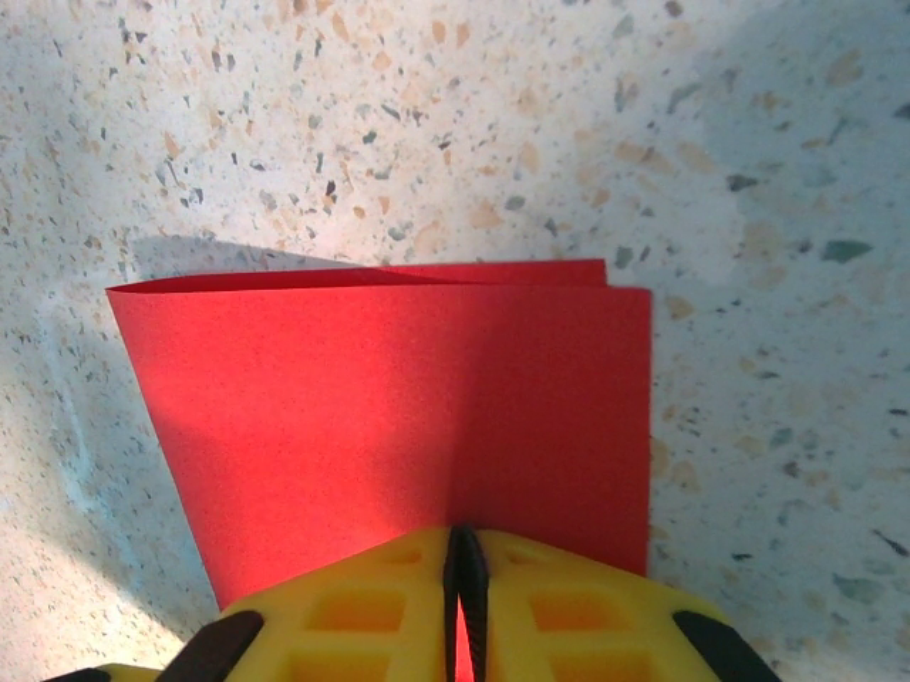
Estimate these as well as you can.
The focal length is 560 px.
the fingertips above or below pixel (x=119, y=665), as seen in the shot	above
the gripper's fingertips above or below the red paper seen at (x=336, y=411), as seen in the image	below
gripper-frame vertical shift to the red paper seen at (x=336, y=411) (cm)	up: 2.1
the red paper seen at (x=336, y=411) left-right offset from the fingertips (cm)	left: 2.2
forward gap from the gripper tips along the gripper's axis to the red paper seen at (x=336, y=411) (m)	0.012
